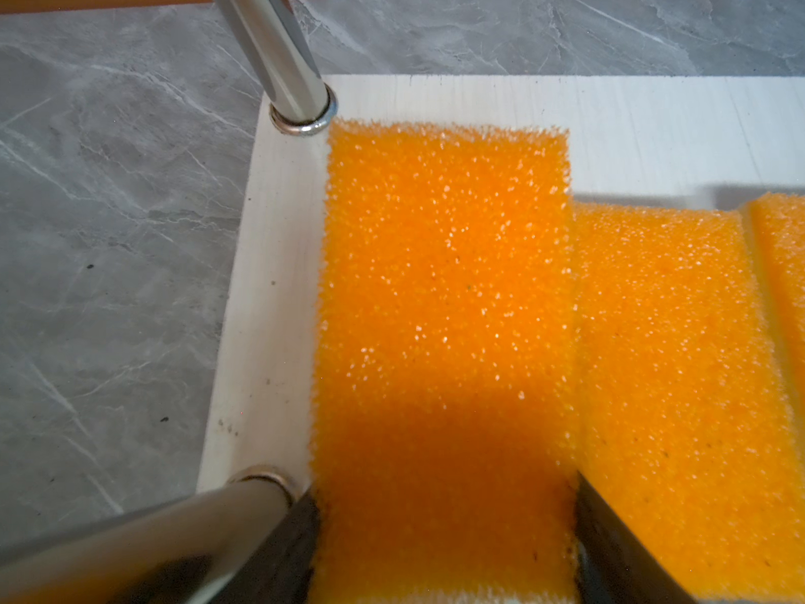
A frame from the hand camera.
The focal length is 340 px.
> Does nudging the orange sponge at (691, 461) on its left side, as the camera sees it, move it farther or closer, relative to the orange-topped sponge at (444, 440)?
farther
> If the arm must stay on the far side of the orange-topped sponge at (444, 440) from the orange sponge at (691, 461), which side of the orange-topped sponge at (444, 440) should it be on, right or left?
left
